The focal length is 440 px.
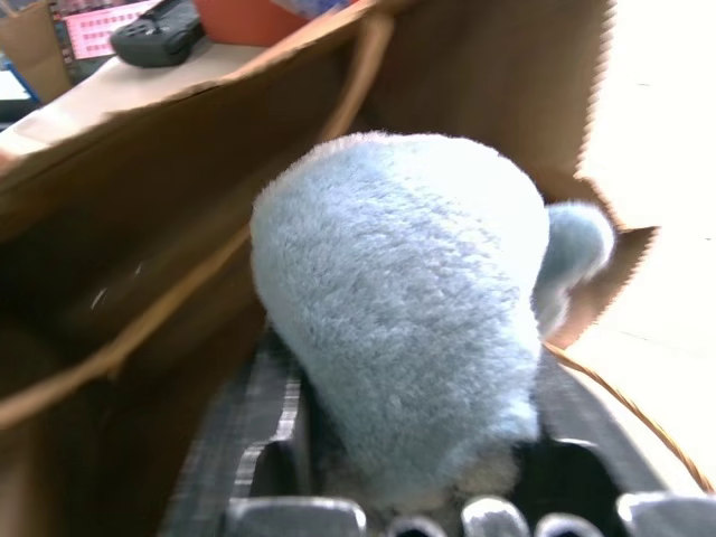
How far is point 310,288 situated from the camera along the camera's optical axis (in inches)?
2.48

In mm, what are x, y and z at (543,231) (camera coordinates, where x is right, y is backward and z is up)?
(30, -71, 6)

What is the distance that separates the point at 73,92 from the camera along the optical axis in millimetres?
569

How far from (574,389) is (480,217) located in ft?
0.090

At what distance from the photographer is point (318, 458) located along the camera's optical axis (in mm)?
62

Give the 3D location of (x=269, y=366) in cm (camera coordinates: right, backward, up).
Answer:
(-1.3, -6.6, -1.5)

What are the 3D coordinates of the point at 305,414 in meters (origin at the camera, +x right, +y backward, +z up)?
(-0.007, -0.062, -0.020)

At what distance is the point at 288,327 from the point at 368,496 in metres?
0.026

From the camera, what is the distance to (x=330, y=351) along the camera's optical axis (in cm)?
6.1

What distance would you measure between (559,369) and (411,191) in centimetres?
3.4

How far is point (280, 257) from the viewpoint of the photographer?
6.7 centimetres

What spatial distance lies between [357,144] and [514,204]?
1.04 inches

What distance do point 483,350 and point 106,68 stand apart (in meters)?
0.696

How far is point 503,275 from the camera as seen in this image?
0.061 meters

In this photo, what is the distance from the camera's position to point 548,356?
0.221 ft

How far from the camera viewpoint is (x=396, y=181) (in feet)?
0.214

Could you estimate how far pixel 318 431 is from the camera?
0.063 meters
